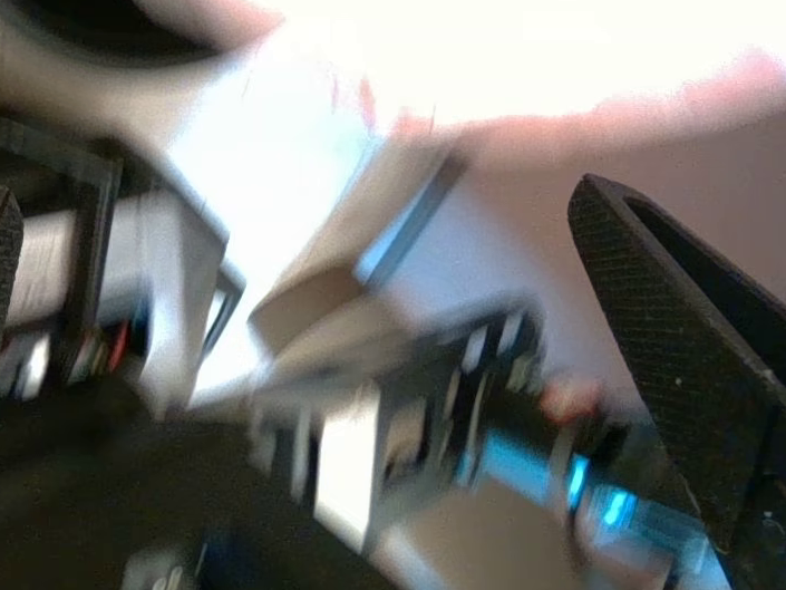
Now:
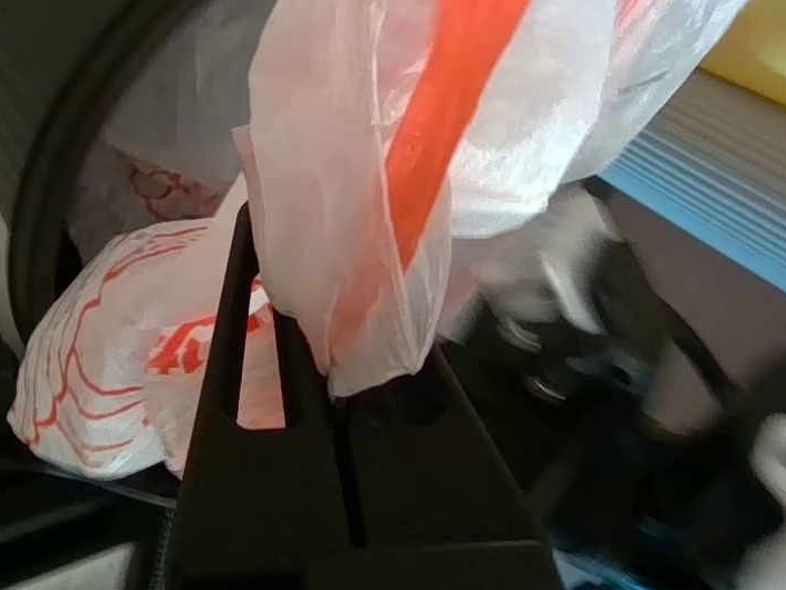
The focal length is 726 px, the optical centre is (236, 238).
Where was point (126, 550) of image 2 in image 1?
[69, 215]
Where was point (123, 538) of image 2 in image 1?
[65, 205]
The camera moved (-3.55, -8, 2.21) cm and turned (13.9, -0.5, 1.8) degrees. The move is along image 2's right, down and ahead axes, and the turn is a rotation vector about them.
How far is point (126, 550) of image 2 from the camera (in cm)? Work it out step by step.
Same point in image 1: (69, 215)
Lens distortion: small
Without the rotation = (69, 215) rotated by (-13.9, 0.5, -1.8) degrees = (74, 399)
Disparity in y = 399 - 550 = -151 px
Pixels from centre = 399 - 238 = 161 px
Depth = (focal length * move down - pixels from centre * move ahead) / disparity = (726 * (-8) - 161 * 2.21) / (-151) = (-5808 - 355.81) / (-151) = -6163.81 / (-151) = 40.8 cm
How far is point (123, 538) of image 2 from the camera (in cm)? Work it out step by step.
Same point in image 1: (65, 205)
Lens distortion: small
Without the rotation = (65, 205) rotated by (-13.9, 0.5, -1.8) degrees = (70, 388)
Disparity in y = 388 - 538 = -150 px
Pixels from centre = 388 - 238 = 150 px
Depth = (focal length * move down - pixels from centre * move ahead) / disparity = (726 * (-8) - 150 * 2.21) / (-150) = (-5808 - 331.5) / (-150) = -6139.5 / (-150) = 40.9 cm
